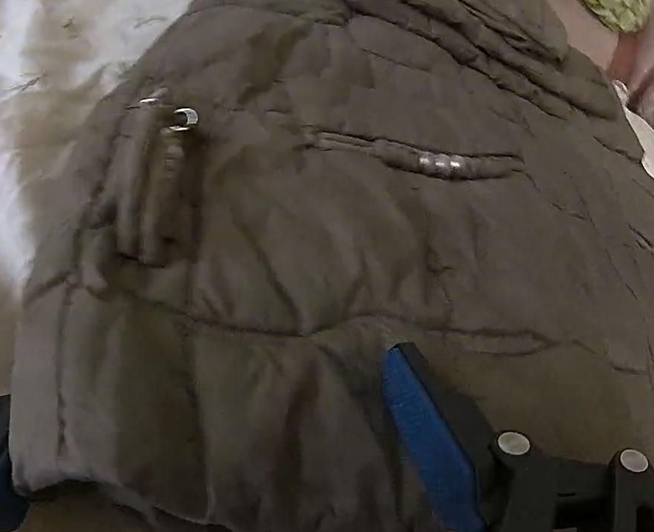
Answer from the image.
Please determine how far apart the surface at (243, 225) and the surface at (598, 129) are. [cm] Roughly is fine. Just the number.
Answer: 44
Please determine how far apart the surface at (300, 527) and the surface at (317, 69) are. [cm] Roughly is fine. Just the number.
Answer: 20
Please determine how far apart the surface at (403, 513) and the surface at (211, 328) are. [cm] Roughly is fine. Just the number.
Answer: 6
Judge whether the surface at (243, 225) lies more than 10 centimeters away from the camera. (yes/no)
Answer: yes
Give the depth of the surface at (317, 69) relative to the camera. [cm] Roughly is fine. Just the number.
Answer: 21
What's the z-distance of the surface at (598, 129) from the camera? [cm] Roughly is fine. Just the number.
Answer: 40
